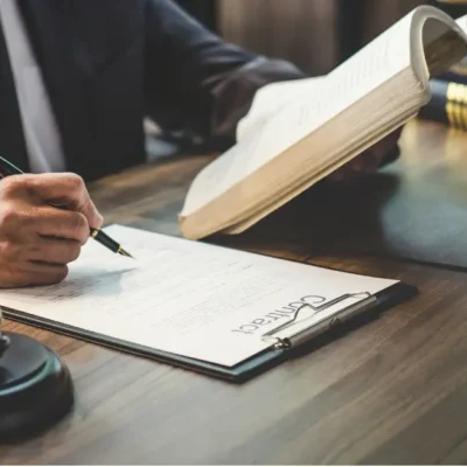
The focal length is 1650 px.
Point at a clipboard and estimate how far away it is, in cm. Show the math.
Pixel: (274, 339)
Edges: (8, 318), (415, 293)
Size in pixels = sqrt((415 - 8)**2 + (318 - 293)**2) = 408 px
Real size ~ 27.3 cm
Depth = focal length * real size / size in pixels = 1650 * 27.3 / 408 = 110.4 cm
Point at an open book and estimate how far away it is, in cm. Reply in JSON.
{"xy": [328, 118], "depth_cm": 126.1}
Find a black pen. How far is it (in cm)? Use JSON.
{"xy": [15, 171], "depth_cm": 125.4}
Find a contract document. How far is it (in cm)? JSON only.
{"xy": [189, 295], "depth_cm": 117.2}
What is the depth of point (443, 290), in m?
1.196
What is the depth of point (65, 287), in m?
1.209
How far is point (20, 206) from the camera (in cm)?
121.3
